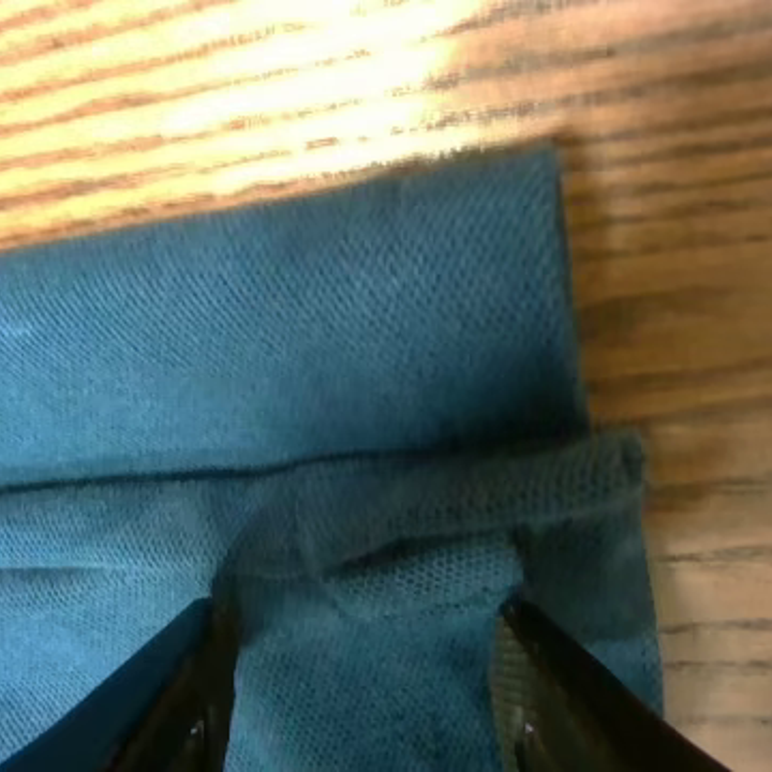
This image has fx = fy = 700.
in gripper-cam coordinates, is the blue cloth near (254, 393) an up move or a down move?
up
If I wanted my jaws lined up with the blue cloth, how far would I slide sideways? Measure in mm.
15 left
